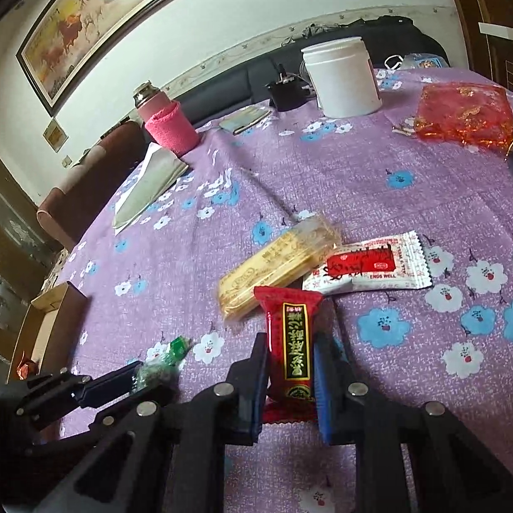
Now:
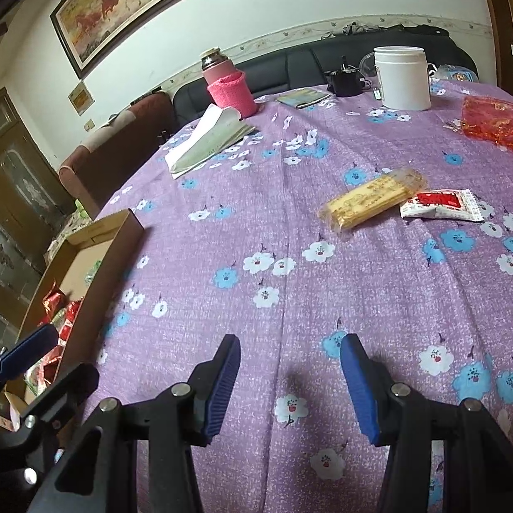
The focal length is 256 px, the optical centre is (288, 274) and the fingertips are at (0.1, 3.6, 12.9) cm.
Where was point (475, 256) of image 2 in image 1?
[407, 352]
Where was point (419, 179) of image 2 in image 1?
[331, 234]
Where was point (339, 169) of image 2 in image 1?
[249, 221]
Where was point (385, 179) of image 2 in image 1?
[286, 240]
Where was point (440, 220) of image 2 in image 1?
[362, 293]
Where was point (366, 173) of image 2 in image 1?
[272, 228]
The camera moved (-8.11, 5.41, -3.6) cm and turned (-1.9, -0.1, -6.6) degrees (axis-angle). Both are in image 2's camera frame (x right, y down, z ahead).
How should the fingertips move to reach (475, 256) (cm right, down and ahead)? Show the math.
Same point in image 1: (407, 352)
Lens distortion: too large to triangulate
Estimated depth ≈ 14.8 cm
Right of the camera ≈ 13.5 cm
Down from the camera ≈ -1.3 cm
Offset = (right, down, depth) − fingertips = (13.5, -1.3, 14.8) − (0.1, 3.6, 12.9) = (13.4, -4.9, 1.9) cm
Would closing now pinch that exact spot? no
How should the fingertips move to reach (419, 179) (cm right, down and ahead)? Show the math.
Same point in image 1: (331, 234)
Lens distortion: too large to triangulate
Estimated depth ≈ 18.1 cm
Right of the camera ≈ 10.8 cm
Down from the camera ≈ -7.9 cm
Offset = (right, down, depth) − fingertips = (10.8, -7.9, 18.1) − (0.1, 3.6, 12.9) = (10.7, -11.5, 5.2) cm
Would closing now pinch that exact spot? no
